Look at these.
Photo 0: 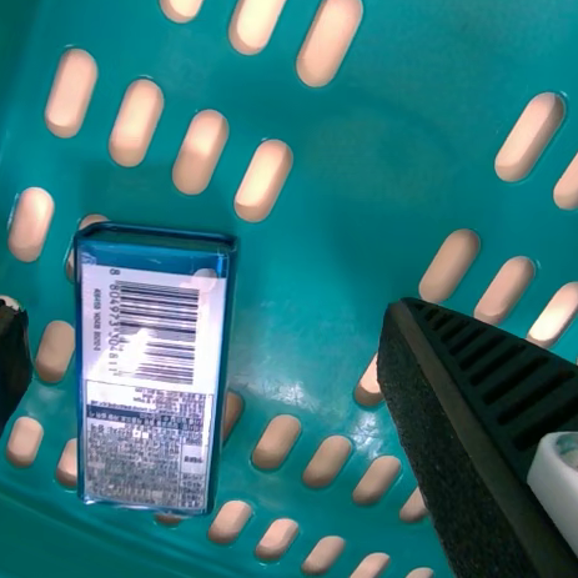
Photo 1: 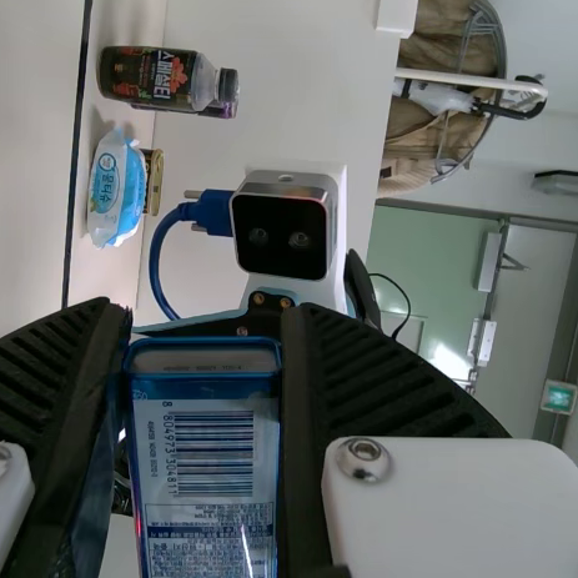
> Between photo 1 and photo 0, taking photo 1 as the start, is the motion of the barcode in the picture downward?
no
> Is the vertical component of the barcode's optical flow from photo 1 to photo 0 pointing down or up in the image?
up
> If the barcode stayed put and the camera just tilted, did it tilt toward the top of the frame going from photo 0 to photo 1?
yes
